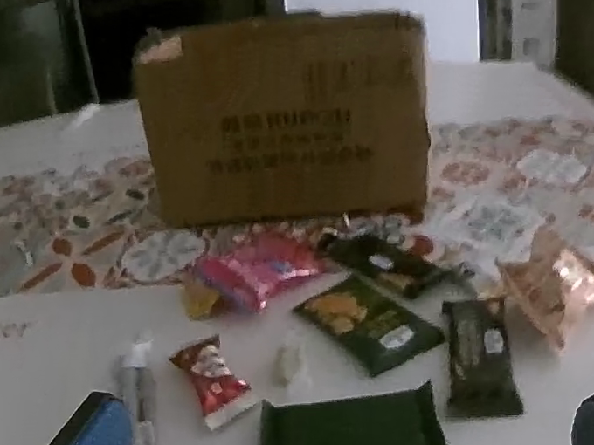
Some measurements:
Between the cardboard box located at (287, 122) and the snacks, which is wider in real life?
cardboard box
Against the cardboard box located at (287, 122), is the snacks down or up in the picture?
down
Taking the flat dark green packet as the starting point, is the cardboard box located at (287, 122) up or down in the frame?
up
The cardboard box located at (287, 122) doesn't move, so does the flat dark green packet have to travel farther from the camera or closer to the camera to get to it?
farther
